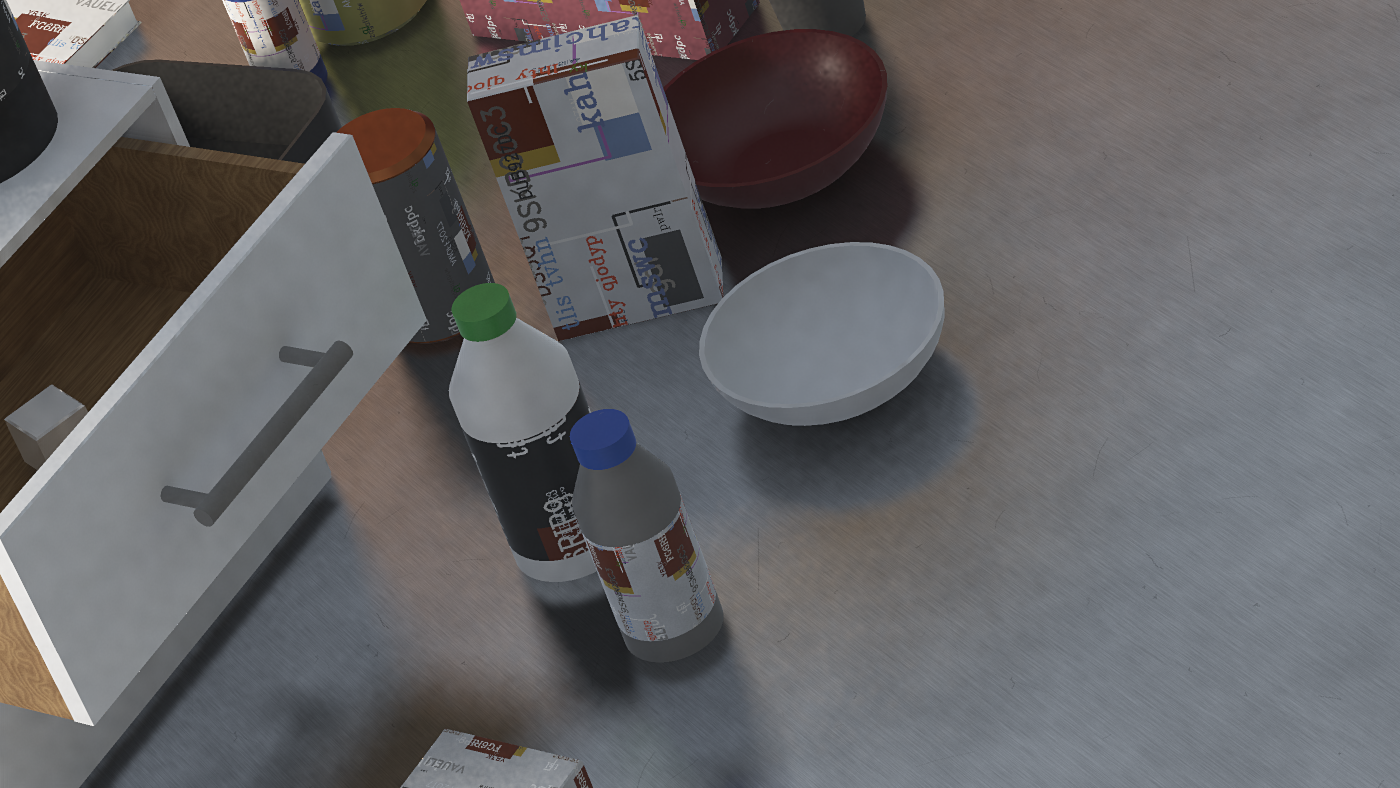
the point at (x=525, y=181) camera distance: 2.3 metres
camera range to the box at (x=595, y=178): 2.3 metres
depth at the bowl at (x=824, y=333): 2.3 metres
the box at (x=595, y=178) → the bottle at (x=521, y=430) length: 0.2 metres
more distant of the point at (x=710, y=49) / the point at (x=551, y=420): The point at (x=710, y=49)
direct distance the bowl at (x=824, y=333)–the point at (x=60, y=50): 0.6 metres
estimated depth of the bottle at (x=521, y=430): 2.2 metres
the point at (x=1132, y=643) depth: 2.1 metres
